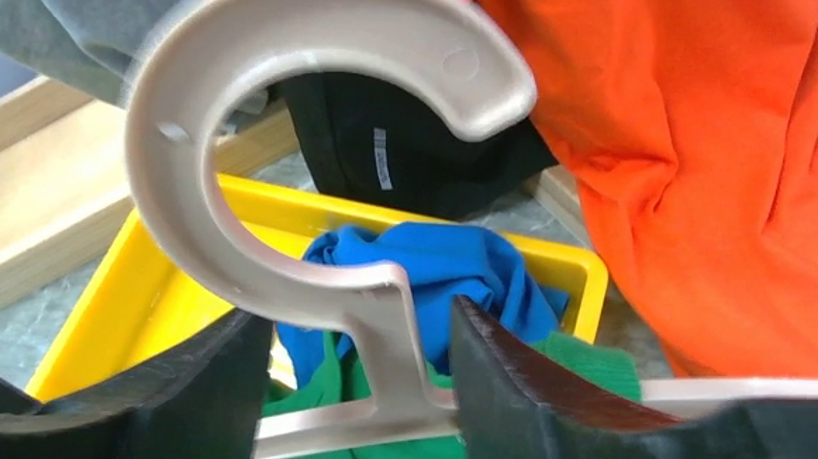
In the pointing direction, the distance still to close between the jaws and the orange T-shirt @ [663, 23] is 22.5 centimetres.
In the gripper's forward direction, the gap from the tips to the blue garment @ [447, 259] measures 12.1 centimetres.
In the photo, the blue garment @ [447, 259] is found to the right of the gripper.
